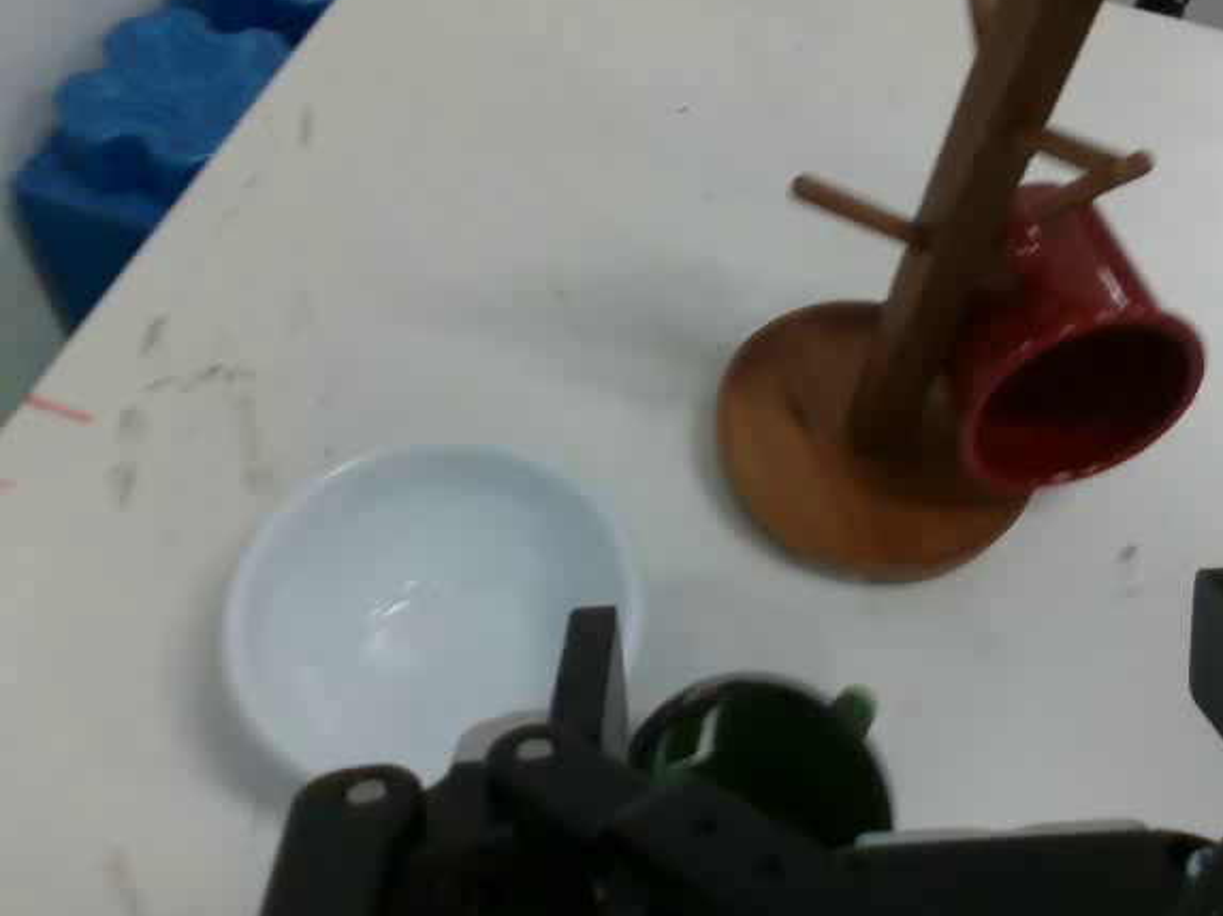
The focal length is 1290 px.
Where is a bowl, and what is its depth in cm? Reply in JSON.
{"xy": [425, 603], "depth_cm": 52.1}
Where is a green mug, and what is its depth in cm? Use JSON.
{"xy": [758, 744], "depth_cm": 42.9}
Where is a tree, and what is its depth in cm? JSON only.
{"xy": [942, 287], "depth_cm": 47.9}
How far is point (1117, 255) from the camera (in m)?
0.505
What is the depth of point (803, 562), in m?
0.555
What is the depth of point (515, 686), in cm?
50.5
